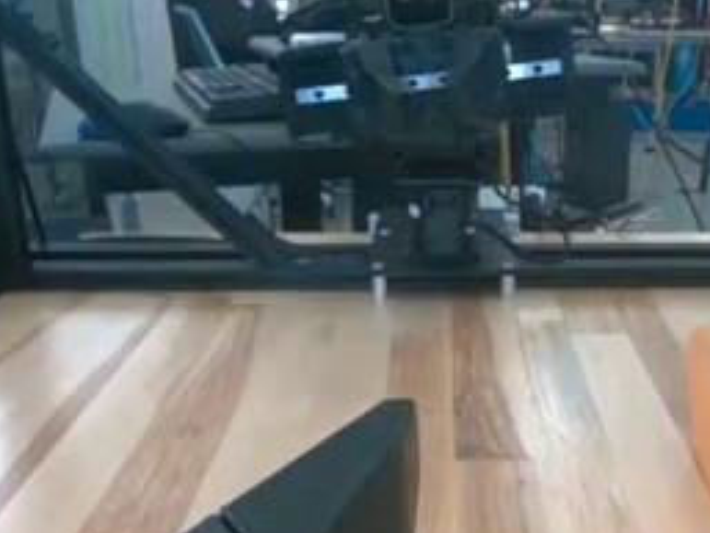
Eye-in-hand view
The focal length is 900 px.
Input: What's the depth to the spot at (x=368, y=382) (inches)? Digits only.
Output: 23.2
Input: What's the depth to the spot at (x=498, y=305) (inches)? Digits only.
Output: 28.2
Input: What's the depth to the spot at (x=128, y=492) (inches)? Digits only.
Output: 18.8
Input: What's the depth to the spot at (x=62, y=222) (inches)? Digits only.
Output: 36.4
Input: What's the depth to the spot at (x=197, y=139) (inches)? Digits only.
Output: 44.3
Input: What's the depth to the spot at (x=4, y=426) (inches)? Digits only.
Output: 22.0
